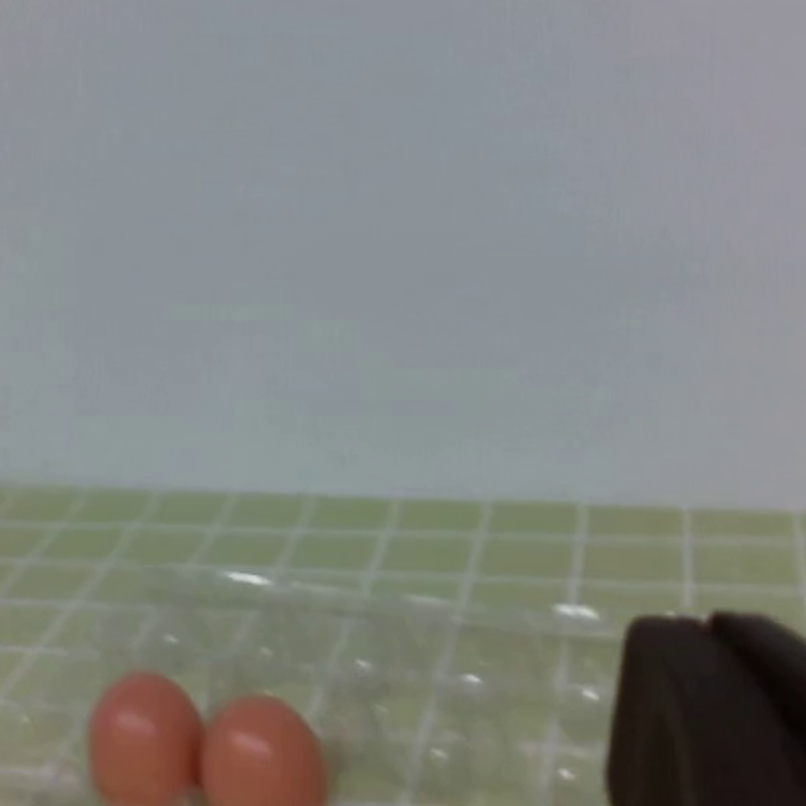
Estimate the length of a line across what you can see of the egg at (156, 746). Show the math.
Real size ≈ 4.0 cm
Edges: (88, 746), (200, 746)
Size in pixels = 200 - 88 = 112 px
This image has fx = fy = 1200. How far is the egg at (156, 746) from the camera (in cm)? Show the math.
Depth = focal length × real size / size in pixels = 1200 × 4.0 / 112 = 42.9 cm
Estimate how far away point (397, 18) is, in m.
0.545
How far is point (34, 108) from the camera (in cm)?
62.1
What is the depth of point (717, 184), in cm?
53.5
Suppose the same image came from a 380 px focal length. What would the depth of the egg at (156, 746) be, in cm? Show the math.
Depth = focal length × real size / size in pixels = 380 × 4.0 / 112 = 13.6 cm
